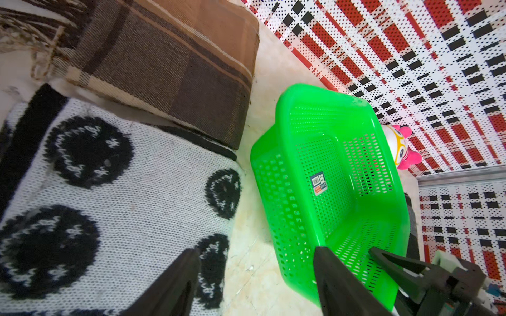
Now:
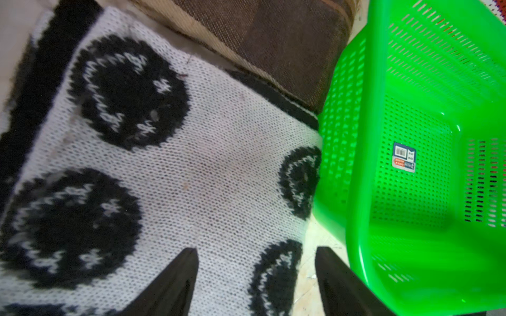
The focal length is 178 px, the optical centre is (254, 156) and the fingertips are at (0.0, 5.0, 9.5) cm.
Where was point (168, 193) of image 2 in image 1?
[119, 215]
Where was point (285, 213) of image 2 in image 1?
[212, 216]
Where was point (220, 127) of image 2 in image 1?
[158, 164]
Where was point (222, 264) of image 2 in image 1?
[166, 259]
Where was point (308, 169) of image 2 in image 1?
[227, 184]
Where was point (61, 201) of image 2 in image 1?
[35, 231]
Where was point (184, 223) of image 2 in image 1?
[134, 234]
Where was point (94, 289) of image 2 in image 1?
[61, 295]
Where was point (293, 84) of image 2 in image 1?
[212, 129]
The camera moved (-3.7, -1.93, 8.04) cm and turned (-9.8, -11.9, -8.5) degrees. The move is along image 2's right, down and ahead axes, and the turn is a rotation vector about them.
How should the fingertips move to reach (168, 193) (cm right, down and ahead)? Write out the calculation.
In image 1: (119, 215)
Lens distortion: small, but non-square pixels can throw off triangulation
Depth: about 12.1 cm
Right of the camera = (x - centre x) * depth / focal length = (168 - 254) * 12.1 / 178 = -5.8 cm
Down from the camera = (y - centre y) * depth / focal length = (193 - 156) * 12.1 / 178 = 2.5 cm
From the fingertips = (right, down, depth) - fingertips = (-5.8, 2.5, 12.1) - (0.0, 5.0, 9.5) = (-5.8, -2.5, 2.6) cm
Between the fingers? no
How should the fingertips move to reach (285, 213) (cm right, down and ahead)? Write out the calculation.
In image 1: (212, 216)
Lens distortion: small
Corrected for the turn = (212, 216) rotated by (9.8, 11.9, 8.5) degrees = (245, 179)
Parallax in x = 245 - 285 = -40 px
Pixels from centre = 245 - 254 = -9 px
Depth = (focal length * move right - pixels from centre * move ahead) / parallax = (178 * (-3.7) - (-9) * 8.04) / (-40) = (-658.6 - (-72.36)) / (-40) = -586.24 / (-40) = 14.7 cm
Right of the camera: about 2.6 cm
Down from the camera: about 4.5 cm
From the fingertips = (right, down, depth) - fingertips = (2.6, 4.5, 14.7) - (0.0, 5.0, 9.5) = (2.6, -0.5, 5.2) cm
Between the fingers? no
